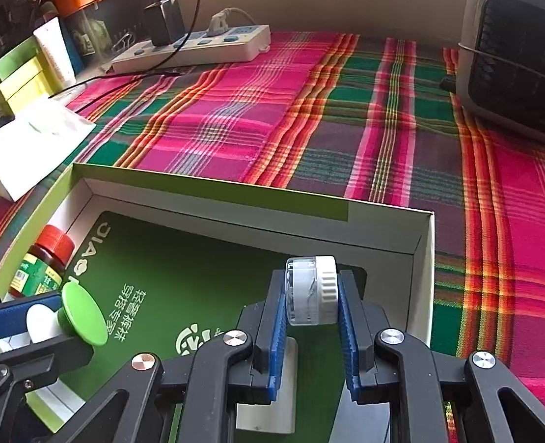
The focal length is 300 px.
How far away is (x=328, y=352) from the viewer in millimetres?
123

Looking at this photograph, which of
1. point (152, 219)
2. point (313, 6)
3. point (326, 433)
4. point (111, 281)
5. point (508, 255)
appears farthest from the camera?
point (313, 6)

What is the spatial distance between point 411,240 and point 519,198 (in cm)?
10.3

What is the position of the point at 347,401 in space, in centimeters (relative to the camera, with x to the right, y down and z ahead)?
(2.9, 7.6, 10.8)

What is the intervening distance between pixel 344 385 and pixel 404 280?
0.189 ft

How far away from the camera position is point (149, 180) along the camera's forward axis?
0.558 ft

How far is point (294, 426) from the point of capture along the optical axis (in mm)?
106

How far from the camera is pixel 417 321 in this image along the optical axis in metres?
0.106

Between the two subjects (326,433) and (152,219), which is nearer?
(326,433)

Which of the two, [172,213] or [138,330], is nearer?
[138,330]

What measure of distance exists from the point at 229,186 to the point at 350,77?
199mm

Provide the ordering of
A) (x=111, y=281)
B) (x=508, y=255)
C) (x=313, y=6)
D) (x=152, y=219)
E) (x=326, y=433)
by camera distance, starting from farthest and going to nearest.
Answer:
(x=313, y=6), (x=152, y=219), (x=111, y=281), (x=508, y=255), (x=326, y=433)

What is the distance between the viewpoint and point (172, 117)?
258 mm

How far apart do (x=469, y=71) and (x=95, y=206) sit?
0.313 metres

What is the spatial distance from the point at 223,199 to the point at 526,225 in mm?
183

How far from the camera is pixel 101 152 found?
25.2 centimetres

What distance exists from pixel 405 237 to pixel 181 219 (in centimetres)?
12.7

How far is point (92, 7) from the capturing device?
0.387m

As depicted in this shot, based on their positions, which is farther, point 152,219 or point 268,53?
point 268,53

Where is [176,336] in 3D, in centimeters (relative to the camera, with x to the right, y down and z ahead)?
(-4.9, 5.7, 13.9)

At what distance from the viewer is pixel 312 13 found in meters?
0.389

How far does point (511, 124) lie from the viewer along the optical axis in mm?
180

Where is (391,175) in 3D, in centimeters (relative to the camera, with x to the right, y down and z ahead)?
(7.6, -2.9, 18.2)
